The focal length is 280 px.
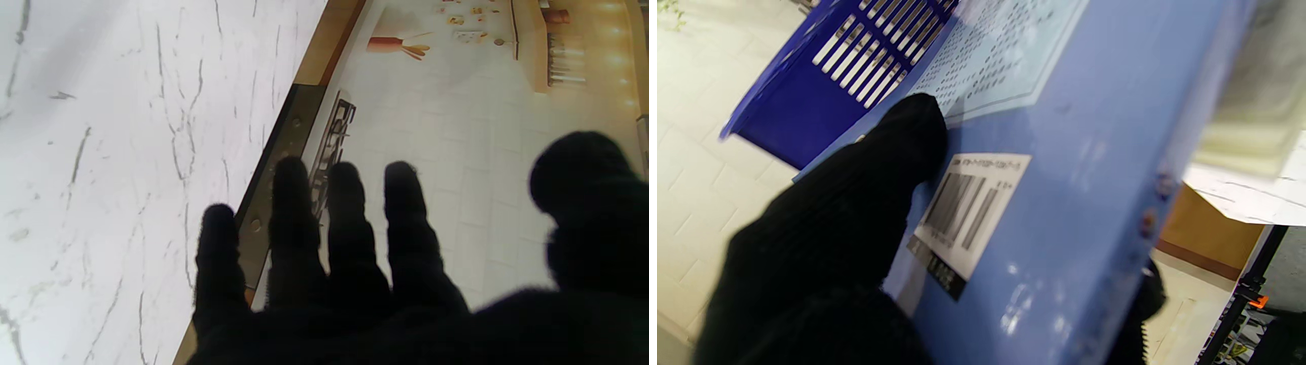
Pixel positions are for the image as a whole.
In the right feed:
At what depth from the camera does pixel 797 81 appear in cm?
20.3

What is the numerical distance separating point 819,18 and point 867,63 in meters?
0.05

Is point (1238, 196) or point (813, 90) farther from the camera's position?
point (1238, 196)

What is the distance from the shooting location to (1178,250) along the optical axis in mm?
615

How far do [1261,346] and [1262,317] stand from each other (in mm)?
243

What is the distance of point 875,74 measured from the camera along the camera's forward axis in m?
0.23

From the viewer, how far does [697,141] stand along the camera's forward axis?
1.579 feet

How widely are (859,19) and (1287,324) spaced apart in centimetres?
345.5

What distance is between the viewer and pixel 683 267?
0.47 m

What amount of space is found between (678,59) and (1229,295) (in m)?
1.14

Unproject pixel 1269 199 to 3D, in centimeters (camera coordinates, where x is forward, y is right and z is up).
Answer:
(35.9, 39.6, -1.0)

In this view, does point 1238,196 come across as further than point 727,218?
No

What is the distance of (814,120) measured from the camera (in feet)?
0.71

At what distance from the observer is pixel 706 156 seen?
1.579 ft

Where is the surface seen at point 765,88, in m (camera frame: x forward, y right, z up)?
(0.188, -0.141, 0.071)

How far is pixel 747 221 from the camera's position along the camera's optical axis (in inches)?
18.91

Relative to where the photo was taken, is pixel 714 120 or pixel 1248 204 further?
pixel 714 120

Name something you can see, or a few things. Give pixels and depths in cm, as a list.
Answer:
- black stand leg (1236, 312): 53.6 cm
